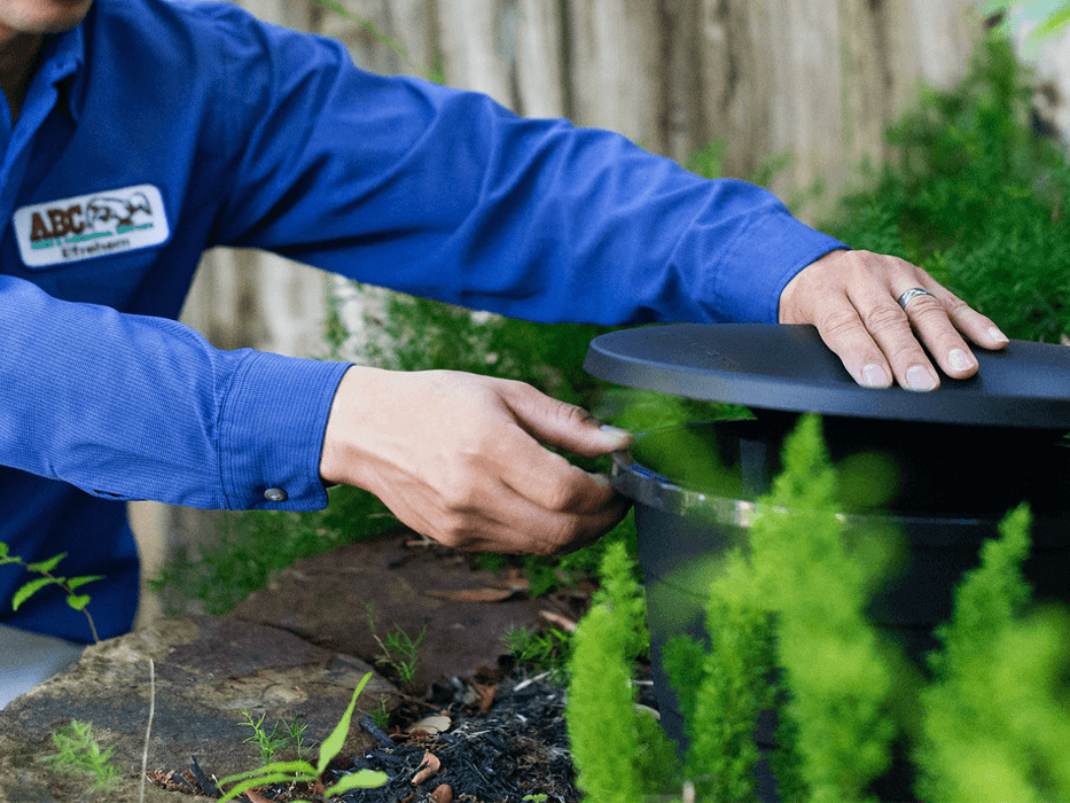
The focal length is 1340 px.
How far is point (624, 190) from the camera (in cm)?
113.8
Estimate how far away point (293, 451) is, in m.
0.800
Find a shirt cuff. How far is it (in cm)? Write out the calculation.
Position in the image: (275, 433)
Opposite edges: (262, 508), (291, 357)
Apparent size = sqrt((291 - 262)^2 + (508 - 357)^2) = 154 px
Actual size ≈ 9.2 cm
Depth = focal length * actual size / apparent size = 1340 * 9.2 / 154 = 80.1 cm
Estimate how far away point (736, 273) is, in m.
1.024
